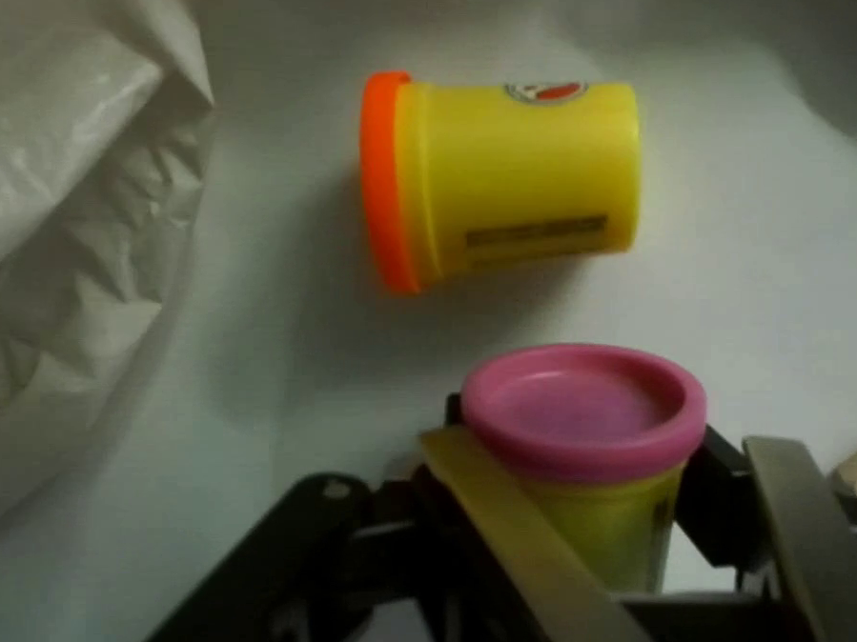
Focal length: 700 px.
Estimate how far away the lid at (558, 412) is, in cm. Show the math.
Physical size ≈ 4.6 cm
Edge pixels: (463, 409), (706, 417)
Apparent size = √((706 - 463)² + (417 - 409)²) = 243 px
Depth = focal length × physical size / apparent size = 700 × 4.6 / 243 = 13.3 cm
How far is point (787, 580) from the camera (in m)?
0.094
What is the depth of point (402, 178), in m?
0.140
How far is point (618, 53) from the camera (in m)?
0.168
